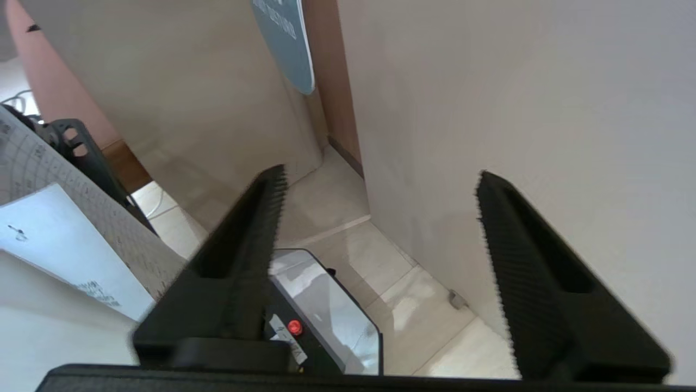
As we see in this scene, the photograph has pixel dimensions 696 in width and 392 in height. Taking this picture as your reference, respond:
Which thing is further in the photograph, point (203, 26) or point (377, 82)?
point (203, 26)

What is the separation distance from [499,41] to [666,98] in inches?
5.38

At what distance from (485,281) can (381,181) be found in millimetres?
299

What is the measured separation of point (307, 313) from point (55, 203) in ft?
1.880

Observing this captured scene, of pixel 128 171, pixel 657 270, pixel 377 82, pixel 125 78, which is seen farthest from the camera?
pixel 128 171

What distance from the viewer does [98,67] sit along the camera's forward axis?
0.626 metres

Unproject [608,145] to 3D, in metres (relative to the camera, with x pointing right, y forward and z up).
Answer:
(0.227, 0.305, 0.046)

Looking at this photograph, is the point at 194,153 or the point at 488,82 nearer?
the point at 488,82

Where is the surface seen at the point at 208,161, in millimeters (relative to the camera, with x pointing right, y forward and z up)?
(-362, 906, 95)

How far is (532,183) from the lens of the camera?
16.33 inches

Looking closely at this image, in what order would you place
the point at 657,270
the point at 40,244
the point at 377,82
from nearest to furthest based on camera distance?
the point at 40,244, the point at 657,270, the point at 377,82

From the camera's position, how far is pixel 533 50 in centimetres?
30.2

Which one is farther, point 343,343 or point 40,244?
point 343,343

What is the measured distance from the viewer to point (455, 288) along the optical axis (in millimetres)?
832

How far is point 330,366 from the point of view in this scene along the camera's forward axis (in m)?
0.653

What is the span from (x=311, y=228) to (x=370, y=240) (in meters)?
0.190

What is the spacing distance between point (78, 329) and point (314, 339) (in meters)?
0.505

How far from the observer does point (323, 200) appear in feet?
3.622

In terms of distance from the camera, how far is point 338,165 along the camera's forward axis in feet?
3.756

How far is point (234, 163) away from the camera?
96.2 centimetres

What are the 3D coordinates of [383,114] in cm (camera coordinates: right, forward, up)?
(5.8, 59.3, 14.0)

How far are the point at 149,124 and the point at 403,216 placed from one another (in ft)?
1.936

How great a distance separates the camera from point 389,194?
0.799 m
